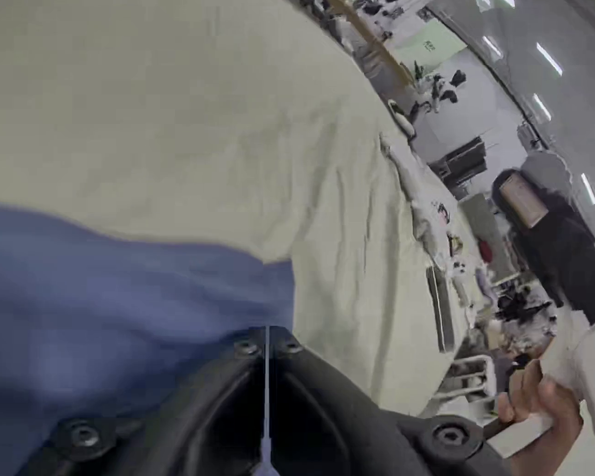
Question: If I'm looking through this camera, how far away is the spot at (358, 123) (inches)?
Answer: I'd estimate 20.5 in.

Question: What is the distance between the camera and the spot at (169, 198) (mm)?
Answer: Roughly 162 mm.

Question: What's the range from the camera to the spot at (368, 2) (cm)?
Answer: It's about 292.4 cm away.

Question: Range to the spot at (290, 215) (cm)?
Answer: About 25.3 cm from the camera.

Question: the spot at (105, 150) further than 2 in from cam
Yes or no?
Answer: Yes

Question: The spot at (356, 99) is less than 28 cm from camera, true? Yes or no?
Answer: No

